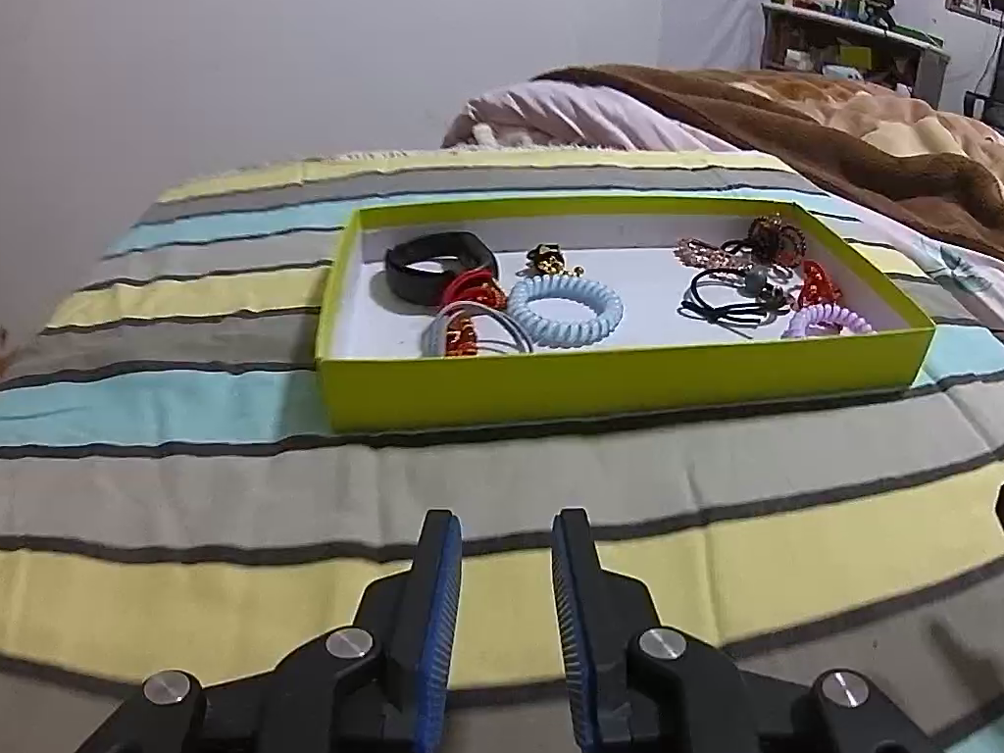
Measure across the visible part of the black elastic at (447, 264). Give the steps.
True span: about 5.5 cm
Endpoints: (389, 285), (490, 250)
Span in pixels = sqrt((490 - 389)^2 + (285 - 250)^2) = 107 px
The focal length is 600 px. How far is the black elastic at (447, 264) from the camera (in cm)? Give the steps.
Depth = focal length * true span / span in pixels = 600 * 5.5 / 107 = 30.8 cm
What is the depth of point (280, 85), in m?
1.158
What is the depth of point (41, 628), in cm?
14.2
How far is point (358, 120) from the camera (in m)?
1.316
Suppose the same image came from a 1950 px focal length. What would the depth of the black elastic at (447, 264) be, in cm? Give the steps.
Depth = focal length * true span / span in pixels = 1950 * 5.5 / 107 = 100.2 cm
